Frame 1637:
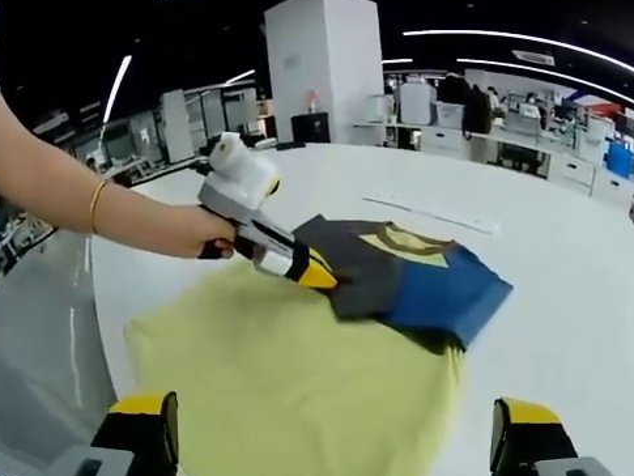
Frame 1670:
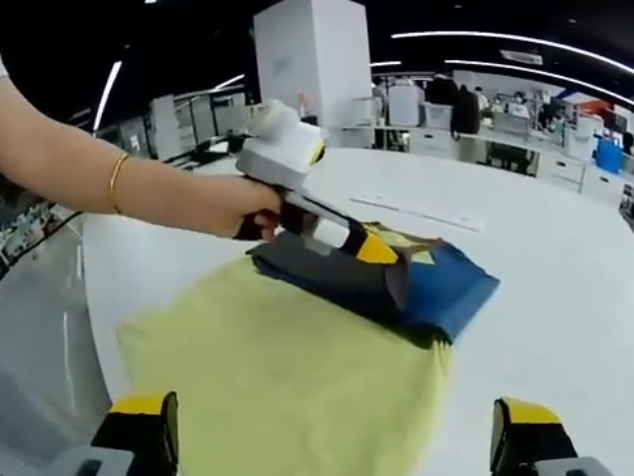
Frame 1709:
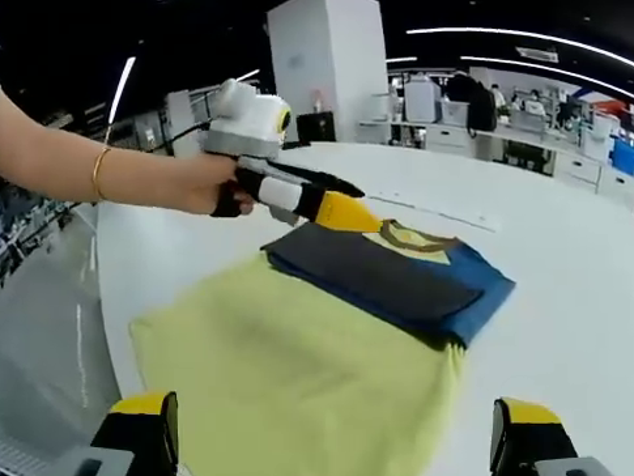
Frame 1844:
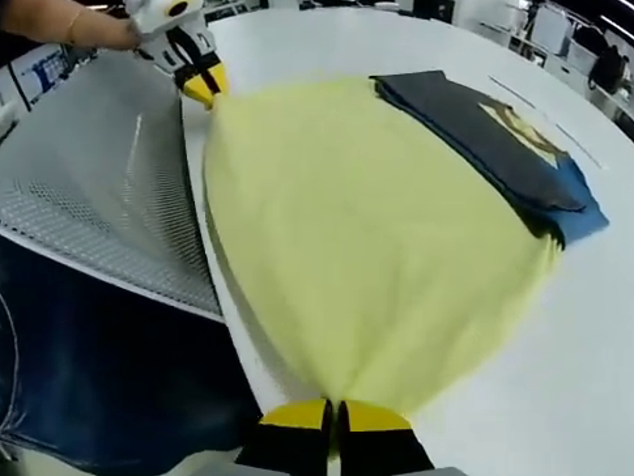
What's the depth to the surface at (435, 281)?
159 mm
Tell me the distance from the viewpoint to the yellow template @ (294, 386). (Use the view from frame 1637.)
221 mm
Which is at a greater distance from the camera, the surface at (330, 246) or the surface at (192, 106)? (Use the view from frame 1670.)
The surface at (192, 106)
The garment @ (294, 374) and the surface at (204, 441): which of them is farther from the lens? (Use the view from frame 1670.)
The garment @ (294, 374)
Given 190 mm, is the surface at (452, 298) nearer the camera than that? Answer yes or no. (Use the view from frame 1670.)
No
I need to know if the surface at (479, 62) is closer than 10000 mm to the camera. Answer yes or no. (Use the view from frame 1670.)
Yes
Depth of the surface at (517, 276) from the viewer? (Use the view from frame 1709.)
301 mm
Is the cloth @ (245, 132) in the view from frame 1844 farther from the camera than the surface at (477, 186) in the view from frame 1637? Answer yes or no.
No
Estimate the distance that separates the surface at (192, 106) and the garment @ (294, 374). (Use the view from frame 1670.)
5953 mm
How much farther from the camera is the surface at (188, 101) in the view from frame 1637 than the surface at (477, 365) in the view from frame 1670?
4663 mm
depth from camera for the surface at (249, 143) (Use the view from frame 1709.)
233 mm
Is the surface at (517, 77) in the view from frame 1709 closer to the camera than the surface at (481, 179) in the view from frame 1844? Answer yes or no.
No
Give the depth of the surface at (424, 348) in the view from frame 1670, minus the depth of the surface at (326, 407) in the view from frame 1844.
141 mm
